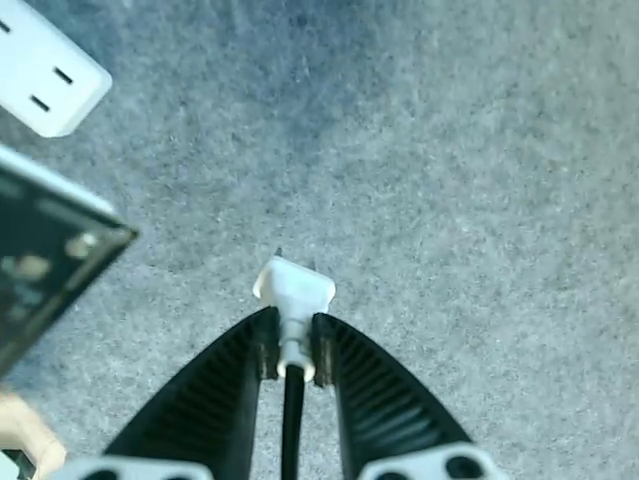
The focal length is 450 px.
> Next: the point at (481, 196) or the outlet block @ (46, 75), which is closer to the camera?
The outlet block @ (46, 75).
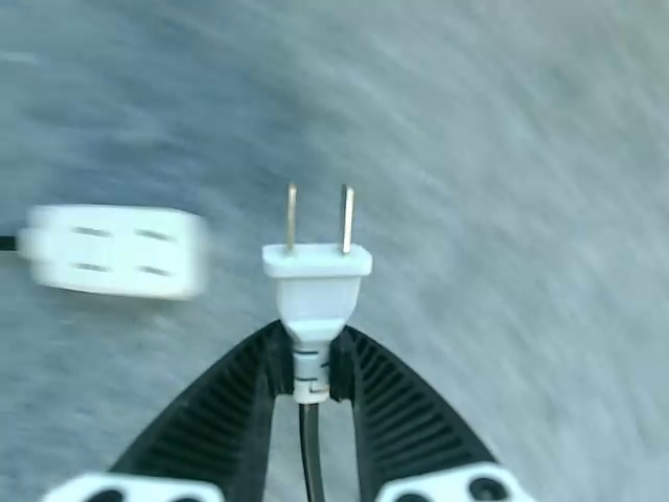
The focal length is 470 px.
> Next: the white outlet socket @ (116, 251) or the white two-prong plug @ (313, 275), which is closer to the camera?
The white two-prong plug.
